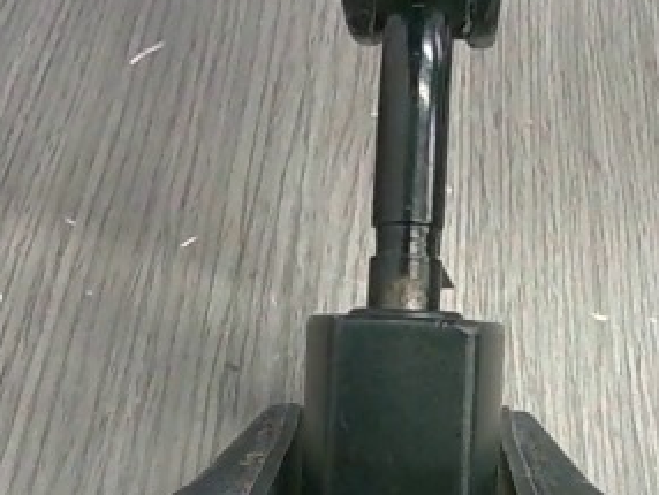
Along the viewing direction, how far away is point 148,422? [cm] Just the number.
15.4

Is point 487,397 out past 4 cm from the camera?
Yes.

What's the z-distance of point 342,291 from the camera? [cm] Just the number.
17.9

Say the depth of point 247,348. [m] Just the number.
0.166

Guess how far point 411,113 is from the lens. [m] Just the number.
0.114

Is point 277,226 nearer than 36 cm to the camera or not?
Yes.

